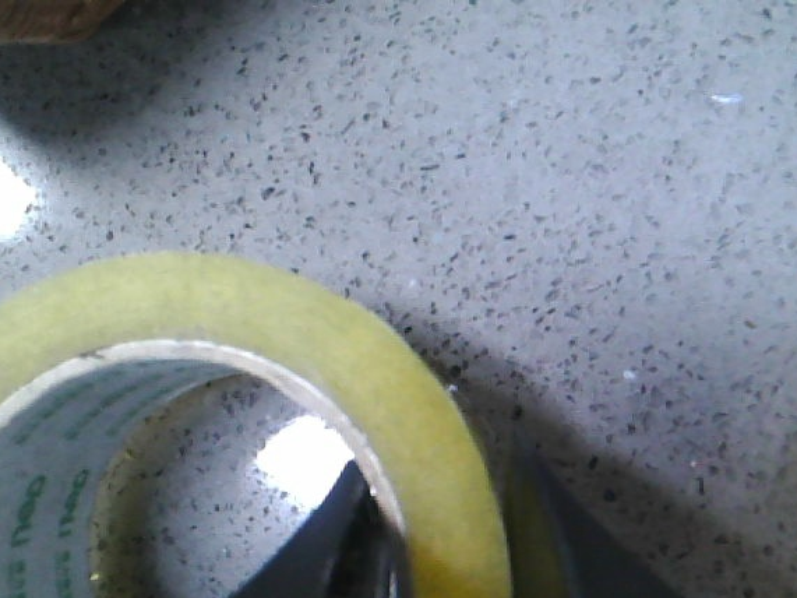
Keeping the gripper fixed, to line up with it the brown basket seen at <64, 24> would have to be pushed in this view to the right.
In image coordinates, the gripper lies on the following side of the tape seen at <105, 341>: right.
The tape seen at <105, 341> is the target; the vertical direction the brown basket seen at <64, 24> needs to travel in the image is down.
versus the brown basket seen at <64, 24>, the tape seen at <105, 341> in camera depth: closer
